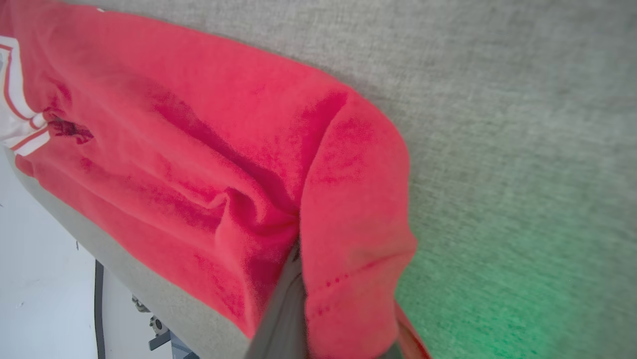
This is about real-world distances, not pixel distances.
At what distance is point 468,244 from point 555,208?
0.081 feet

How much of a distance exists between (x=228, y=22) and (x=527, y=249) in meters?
0.134

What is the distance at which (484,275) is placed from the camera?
0.247 ft

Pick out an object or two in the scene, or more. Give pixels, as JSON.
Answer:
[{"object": "red fabric", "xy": [198, 149]}]

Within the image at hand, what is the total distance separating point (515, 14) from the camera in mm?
65

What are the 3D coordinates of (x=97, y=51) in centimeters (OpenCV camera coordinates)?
(-13.9, -7.9, 14.8)

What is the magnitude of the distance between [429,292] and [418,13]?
0.091 metres

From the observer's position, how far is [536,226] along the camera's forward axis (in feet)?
0.224

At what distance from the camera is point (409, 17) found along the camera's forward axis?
76mm

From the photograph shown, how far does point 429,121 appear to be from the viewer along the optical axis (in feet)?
0.252

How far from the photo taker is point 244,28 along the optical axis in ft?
0.320

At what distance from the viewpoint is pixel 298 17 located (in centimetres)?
9.0

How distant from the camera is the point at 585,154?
2.44 inches

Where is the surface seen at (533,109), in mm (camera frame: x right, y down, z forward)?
(59, -19, 66)
